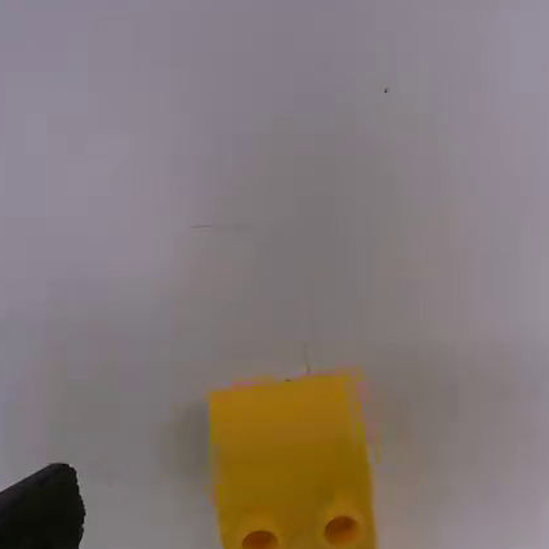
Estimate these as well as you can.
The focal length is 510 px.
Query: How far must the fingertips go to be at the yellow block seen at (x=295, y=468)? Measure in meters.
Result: 0.007
